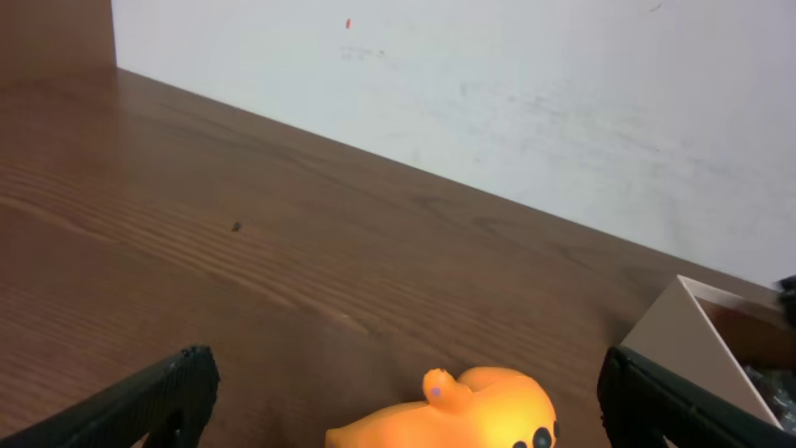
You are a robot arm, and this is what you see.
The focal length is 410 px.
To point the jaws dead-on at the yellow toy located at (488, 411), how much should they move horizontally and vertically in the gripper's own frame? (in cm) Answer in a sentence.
The sideways and vertical offset from the gripper's axis to the yellow toy located at (488, 411) is 4.7 cm to the right and 11.0 cm down.
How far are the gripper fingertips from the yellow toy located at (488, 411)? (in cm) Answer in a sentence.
The yellow toy located at (488, 411) is located 14.2 cm from the end effector's fingertips.
